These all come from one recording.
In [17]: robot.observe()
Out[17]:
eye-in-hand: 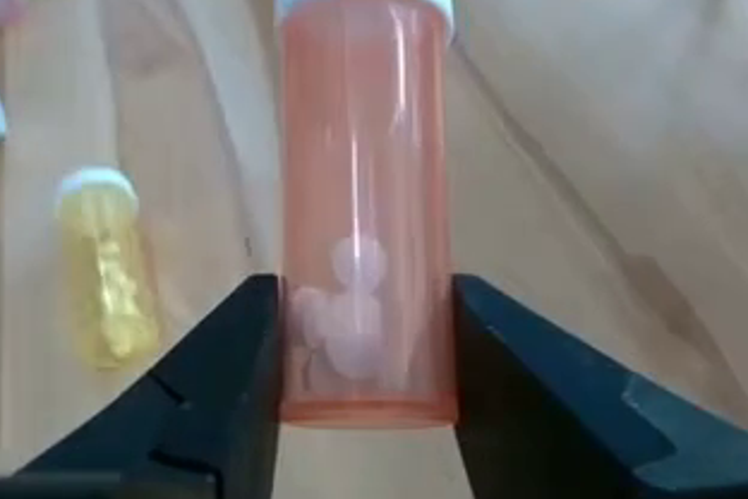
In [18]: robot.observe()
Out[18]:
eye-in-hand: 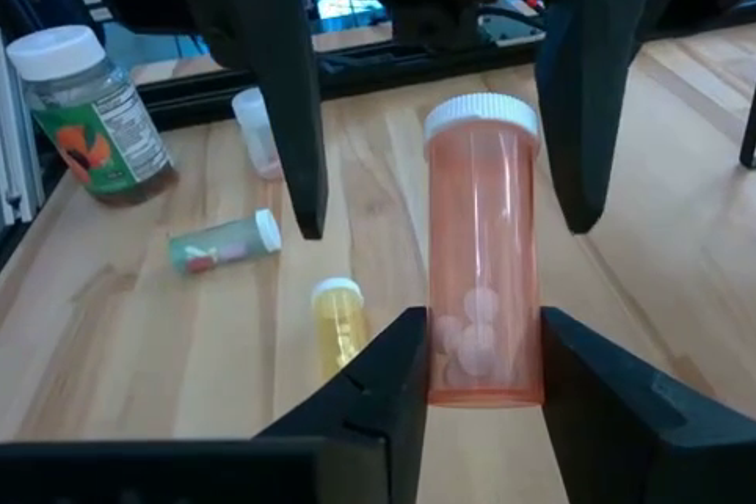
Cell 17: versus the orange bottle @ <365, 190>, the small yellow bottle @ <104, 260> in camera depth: farther
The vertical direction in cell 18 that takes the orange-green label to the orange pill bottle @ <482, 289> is down.
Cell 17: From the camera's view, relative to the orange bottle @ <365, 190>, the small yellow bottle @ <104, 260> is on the left.
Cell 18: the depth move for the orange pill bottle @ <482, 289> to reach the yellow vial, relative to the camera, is farther
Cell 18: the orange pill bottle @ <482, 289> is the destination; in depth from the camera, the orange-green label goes closer
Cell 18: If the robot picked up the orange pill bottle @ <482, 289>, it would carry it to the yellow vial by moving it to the left in the frame.
